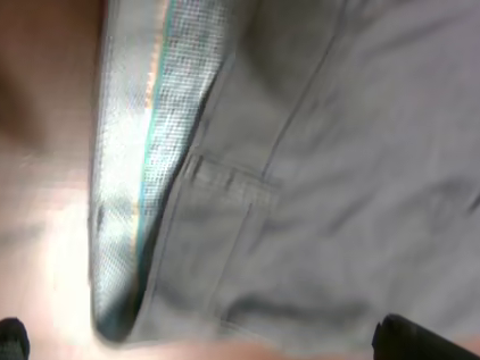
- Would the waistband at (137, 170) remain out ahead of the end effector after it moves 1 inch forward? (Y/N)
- Y
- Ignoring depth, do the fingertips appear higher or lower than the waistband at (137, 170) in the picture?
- Lower
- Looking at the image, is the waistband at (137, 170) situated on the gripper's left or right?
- Left
